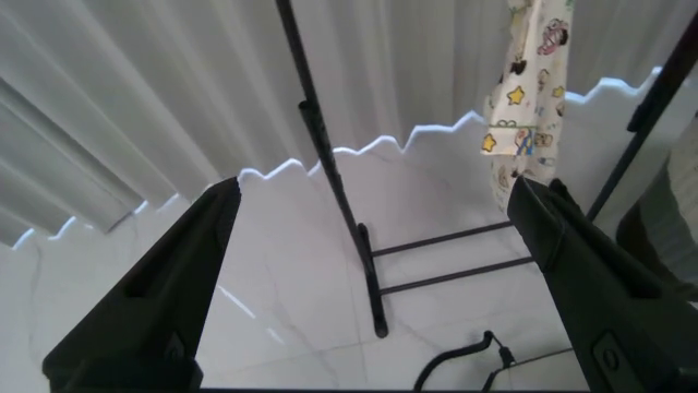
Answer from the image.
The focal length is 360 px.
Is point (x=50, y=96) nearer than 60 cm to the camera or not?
No.

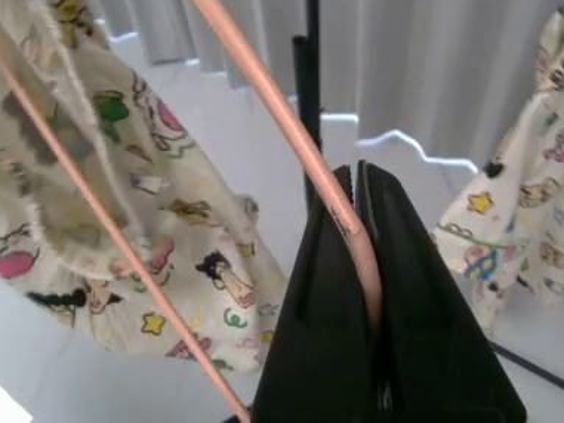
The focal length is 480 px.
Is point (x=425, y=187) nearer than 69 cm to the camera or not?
No.

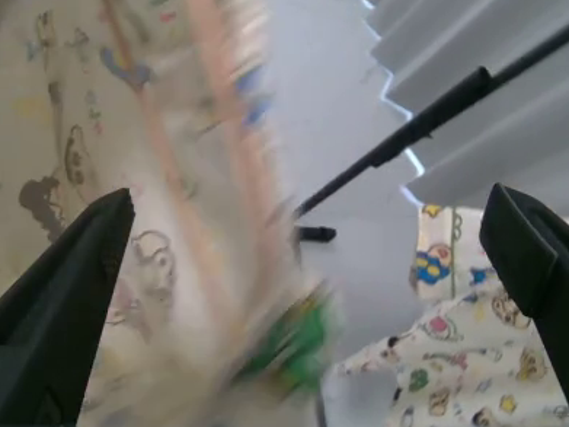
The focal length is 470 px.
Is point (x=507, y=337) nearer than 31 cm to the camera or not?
No.

